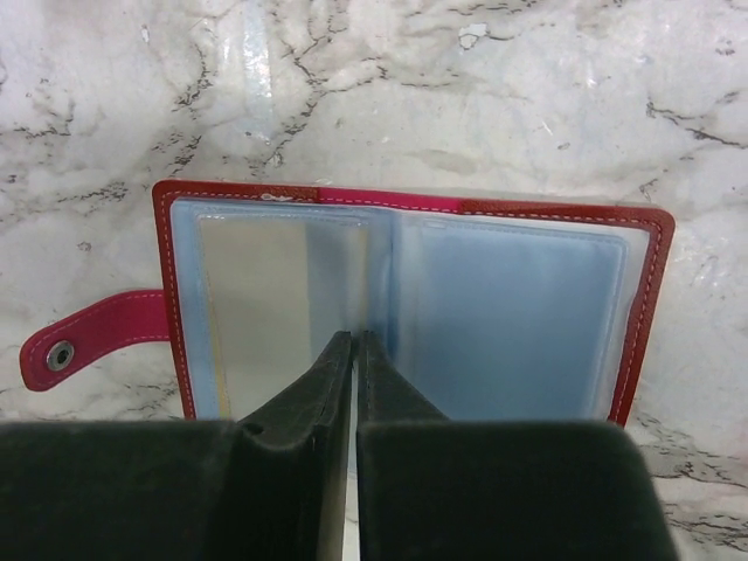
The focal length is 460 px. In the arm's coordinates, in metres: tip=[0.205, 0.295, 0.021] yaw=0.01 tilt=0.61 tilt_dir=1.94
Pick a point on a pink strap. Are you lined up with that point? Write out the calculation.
Pink strap: at (129, 318)
Spot straight below the gripper: (365, 332)
Offset right in the picture ≈ -0.088 m
Offset up in the picture ≈ 0.002 m
Picture right, in the arm's axes = (cos(yaw), sin(yaw)) = (cos(0.01), sin(0.01)) = (1.000, 0.010)
Picture up, in the arm's axes = (-sin(yaw), cos(yaw)) = (-0.010, 1.000)
Move = offset right * picture right + offset up * picture up = -0.088 * (1.000, 0.010) + 0.002 * (-0.010, 1.000) = (-0.088, 0.001) m
New position = tip + move = (0.205, 0.295) + (-0.088, 0.001) = (0.117, 0.296) m
Distance to move = sqrt((-0.088)^2 + 0.001^2) = 0.088 m
Lined up (within 0.02 m)? 0.088 >= 0.02, so no
